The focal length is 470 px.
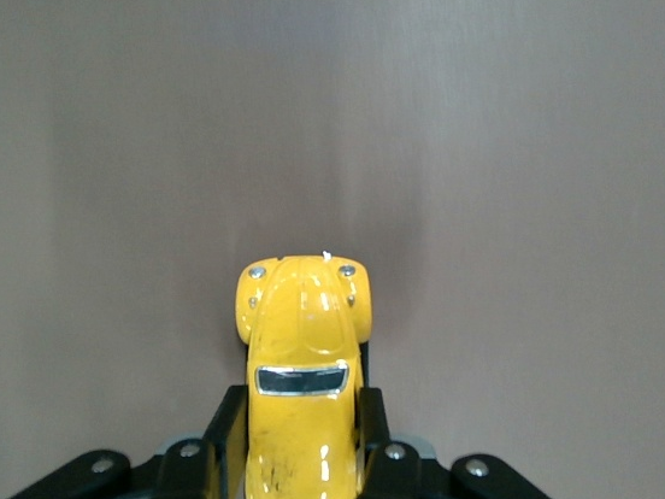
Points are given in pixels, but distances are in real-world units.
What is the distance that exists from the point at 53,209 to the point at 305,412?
12.2 centimetres

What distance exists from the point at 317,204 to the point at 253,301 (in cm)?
4.4

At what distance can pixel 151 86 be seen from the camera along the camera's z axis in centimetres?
17.2

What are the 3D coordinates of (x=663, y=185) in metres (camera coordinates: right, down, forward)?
(0.124, -0.024, 0.171)

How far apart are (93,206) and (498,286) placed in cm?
15.5

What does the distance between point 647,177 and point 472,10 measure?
0.295ft

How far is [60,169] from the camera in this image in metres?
0.175

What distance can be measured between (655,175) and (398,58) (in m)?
0.106

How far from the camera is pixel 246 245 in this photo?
17.5 centimetres

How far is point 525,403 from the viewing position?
17.7 cm

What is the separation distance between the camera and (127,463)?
11.3cm

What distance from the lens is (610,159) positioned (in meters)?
0.171

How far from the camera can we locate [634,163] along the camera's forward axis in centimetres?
17.1

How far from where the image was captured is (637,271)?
17.3cm

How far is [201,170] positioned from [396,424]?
122 millimetres

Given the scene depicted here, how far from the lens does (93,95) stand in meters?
0.173

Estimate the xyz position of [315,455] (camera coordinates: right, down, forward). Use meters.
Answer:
(-0.005, 0.062, 0.141)

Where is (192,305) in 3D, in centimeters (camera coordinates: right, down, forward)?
(-5.3, 2.1, 17.7)
